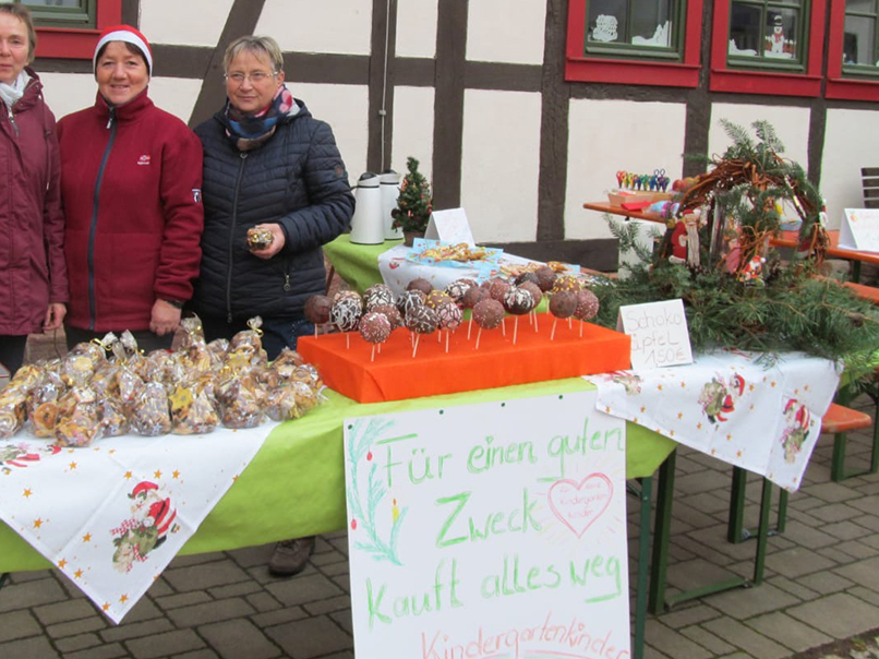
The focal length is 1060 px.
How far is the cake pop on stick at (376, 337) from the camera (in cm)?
235.7
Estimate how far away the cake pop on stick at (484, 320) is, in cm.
252.1
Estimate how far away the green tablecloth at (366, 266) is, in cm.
469.1
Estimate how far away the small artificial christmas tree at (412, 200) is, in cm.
469.9
